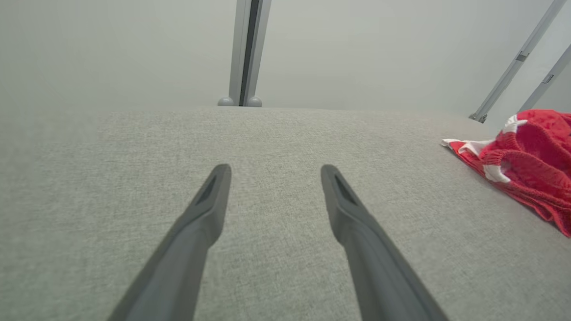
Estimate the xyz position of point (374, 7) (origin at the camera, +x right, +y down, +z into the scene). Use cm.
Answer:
(22.0, -38.1, 58.0)

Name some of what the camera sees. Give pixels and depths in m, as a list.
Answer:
- garment (540, 166): 0.236 m
- grey post (245, 45): 0.539 m

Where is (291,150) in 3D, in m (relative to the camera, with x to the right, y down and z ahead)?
(0.006, -0.010, 0.238)

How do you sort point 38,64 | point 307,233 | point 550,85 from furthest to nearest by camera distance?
point 550,85 > point 38,64 > point 307,233

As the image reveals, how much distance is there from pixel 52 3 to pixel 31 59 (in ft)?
0.37

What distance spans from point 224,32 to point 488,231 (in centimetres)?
53.9

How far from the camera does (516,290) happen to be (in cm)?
16.1

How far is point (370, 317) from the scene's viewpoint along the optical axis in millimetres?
60

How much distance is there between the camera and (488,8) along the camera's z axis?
69.4cm

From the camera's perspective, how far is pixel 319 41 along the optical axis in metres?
0.59

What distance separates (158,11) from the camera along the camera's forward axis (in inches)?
17.04

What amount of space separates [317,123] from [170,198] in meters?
0.20

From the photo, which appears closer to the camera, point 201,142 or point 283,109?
point 201,142

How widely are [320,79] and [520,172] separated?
0.50 metres

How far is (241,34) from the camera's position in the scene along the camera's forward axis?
0.52 m

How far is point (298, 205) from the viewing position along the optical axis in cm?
18.2

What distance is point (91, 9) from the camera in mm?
394

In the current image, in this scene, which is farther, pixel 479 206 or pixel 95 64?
pixel 95 64
